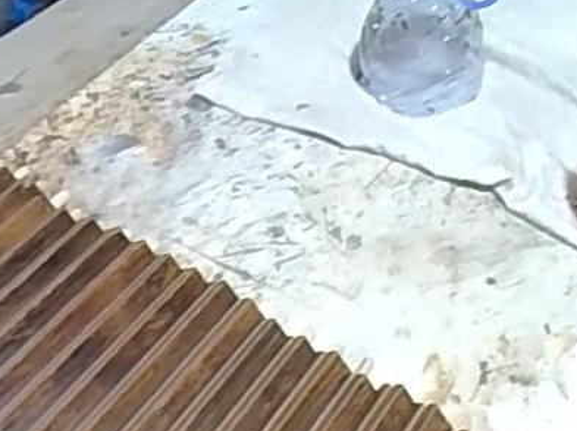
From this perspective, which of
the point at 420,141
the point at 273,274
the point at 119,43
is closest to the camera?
the point at 273,274

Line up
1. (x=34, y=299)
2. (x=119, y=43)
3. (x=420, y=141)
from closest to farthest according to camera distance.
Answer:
(x=34, y=299) < (x=420, y=141) < (x=119, y=43)

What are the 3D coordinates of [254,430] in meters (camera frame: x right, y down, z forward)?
(-0.017, 0.107, 0.402)

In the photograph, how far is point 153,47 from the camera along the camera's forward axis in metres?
0.729

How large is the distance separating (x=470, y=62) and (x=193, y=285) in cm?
29.7

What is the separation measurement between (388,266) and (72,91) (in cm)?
32.0

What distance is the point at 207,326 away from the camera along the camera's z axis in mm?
445

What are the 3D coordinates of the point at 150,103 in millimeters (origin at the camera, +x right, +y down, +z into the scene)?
(-111, -90, 671)

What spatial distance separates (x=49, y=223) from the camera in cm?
50.5

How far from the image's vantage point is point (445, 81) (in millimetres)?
629

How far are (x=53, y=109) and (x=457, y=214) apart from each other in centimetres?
34.0

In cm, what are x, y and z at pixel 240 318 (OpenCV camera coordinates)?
(-2.7, 5.7, 44.7)

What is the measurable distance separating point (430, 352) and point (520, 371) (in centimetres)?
5.4

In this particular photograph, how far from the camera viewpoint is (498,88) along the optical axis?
2.125 feet

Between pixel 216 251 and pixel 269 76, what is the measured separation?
18.9cm

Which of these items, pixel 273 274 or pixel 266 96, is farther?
pixel 266 96

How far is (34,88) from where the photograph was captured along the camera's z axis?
2.312 ft

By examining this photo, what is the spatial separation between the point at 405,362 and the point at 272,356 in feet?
0.322

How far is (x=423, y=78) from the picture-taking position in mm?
636

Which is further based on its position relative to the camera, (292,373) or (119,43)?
(119,43)

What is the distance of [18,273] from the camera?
0.481 metres

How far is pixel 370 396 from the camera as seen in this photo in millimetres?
409

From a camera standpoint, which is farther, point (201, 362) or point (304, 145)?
point (304, 145)
